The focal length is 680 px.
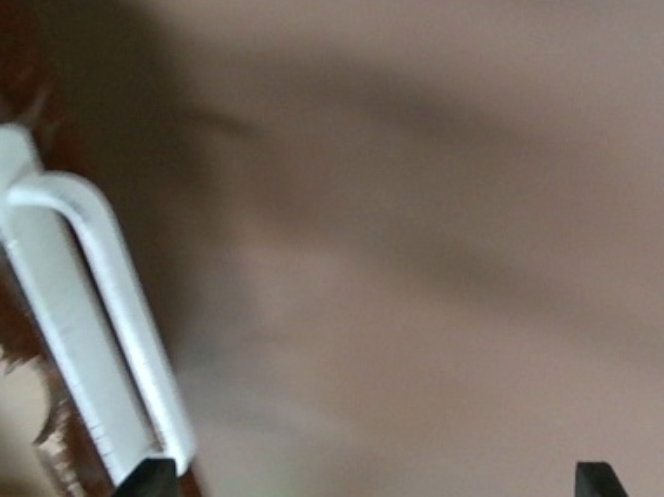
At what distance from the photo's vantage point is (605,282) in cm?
42.0

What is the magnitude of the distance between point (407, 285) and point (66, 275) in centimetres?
23.1

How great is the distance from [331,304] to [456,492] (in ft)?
0.715

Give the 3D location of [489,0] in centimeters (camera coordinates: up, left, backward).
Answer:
(13.1, -8.3, -34.3)

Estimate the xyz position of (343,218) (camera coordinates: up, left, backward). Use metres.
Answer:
(0.020, -0.009, -0.451)

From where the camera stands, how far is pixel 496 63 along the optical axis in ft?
1.183

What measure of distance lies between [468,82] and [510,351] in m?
0.204

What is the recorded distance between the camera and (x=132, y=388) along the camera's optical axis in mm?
345

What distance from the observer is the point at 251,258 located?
1.619 ft

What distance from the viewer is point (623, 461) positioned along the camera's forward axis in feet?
1.657

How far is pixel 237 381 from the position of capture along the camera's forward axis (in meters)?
0.575

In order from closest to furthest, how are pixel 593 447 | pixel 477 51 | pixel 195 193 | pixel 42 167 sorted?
pixel 42 167 < pixel 477 51 < pixel 195 193 < pixel 593 447

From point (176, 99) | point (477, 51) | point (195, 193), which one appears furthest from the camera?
point (195, 193)

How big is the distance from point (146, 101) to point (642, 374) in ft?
1.250

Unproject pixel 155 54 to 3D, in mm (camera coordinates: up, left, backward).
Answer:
(118, 106, -422)

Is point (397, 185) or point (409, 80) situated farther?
point (397, 185)

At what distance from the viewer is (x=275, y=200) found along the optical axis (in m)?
0.458

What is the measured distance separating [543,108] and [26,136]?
0.256 metres

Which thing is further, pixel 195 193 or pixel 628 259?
pixel 195 193

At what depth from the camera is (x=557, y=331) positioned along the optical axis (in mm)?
453

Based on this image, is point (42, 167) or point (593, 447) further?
point (593, 447)

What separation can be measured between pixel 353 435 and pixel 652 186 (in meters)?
0.325

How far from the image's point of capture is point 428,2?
353 millimetres
